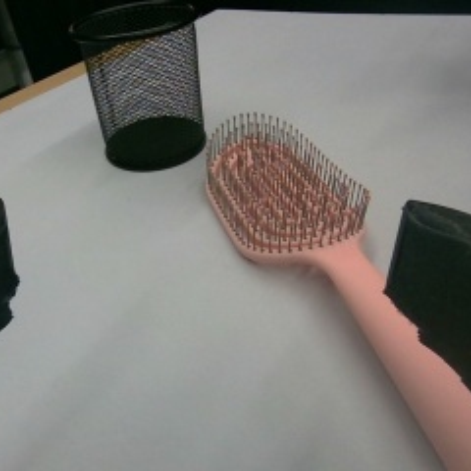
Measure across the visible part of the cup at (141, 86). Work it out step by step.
Actual size ≈ 7.7 cm
Endpoints: (94, 101), (197, 70)
Apparent size = √((197 - 94)² + (101 - 70)²) = 108 px
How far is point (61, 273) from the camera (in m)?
0.250
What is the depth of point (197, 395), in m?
0.179
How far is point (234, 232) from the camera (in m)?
0.249
